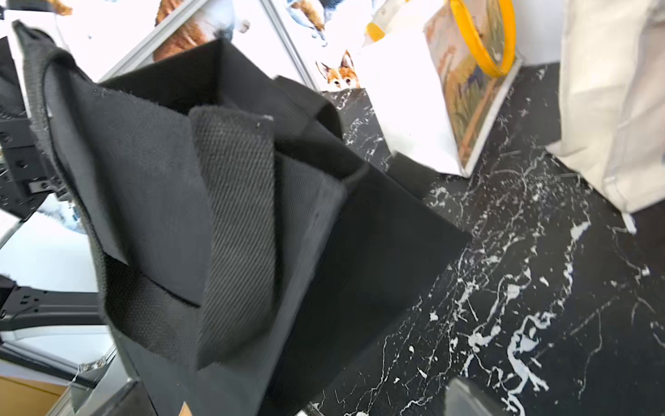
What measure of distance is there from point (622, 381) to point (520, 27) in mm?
565

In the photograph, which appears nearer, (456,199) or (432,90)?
(432,90)

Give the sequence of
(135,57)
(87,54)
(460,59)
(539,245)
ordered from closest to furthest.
(539,245)
(460,59)
(87,54)
(135,57)

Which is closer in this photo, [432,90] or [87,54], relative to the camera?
[432,90]

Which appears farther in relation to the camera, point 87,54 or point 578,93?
point 87,54

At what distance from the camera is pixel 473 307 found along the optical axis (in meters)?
0.41

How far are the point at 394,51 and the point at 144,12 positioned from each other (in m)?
0.61

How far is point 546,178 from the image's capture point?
0.48 m

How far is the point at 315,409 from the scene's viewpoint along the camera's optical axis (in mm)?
418

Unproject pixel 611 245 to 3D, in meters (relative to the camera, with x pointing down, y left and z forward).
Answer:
(0.042, -0.321, 0.392)

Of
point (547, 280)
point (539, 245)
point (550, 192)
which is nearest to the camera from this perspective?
point (547, 280)

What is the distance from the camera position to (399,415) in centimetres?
37.4

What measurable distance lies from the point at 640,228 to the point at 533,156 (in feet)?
0.53

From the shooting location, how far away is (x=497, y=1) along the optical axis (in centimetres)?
54.9

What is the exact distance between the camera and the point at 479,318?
1.323 ft

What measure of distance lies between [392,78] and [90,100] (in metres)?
0.44

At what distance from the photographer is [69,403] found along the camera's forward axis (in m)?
0.67

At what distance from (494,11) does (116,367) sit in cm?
103.3

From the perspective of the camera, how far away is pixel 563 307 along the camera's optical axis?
37.4 cm

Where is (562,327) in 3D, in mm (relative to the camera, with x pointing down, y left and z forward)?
(123, -250, 363)

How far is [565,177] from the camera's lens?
46.8 centimetres

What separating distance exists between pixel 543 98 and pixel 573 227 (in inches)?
10.07

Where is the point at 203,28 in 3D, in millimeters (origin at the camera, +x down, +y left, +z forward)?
(-441, 345, 788)
